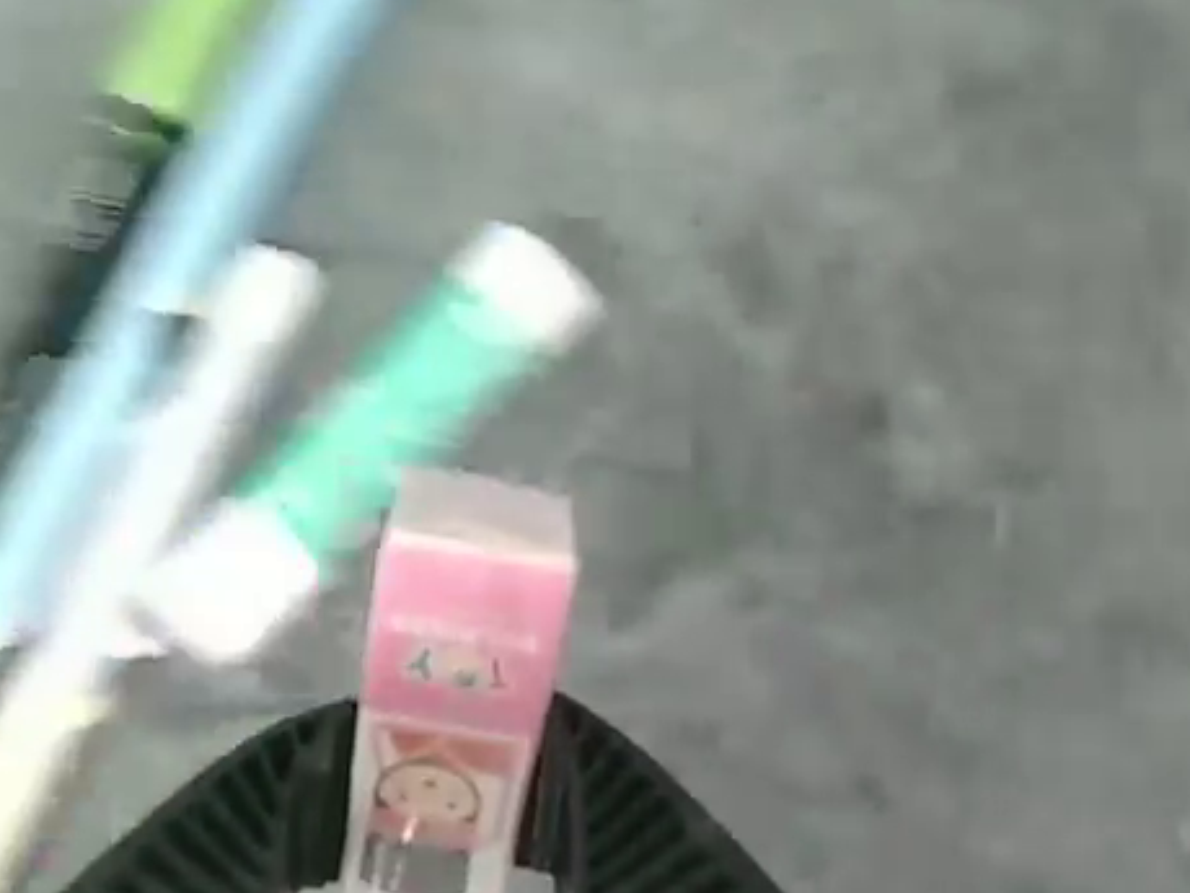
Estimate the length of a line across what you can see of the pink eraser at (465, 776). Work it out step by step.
True span ≈ 1.8 cm
Edges: (353, 758), (527, 787)
Span in the image = √((527 - 353)² + (787 - 758)²) = 176 px
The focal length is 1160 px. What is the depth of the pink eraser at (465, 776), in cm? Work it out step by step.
Depth = focal length · true span / span in the image = 1160 · 1.8 / 176 = 11.9 cm
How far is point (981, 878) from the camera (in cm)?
21.2
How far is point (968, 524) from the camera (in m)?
0.207
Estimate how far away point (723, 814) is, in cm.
20.8
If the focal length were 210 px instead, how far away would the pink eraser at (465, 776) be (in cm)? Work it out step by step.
Depth = focal length · true span / span in the image = 210 · 1.8 / 176 = 2.1 cm
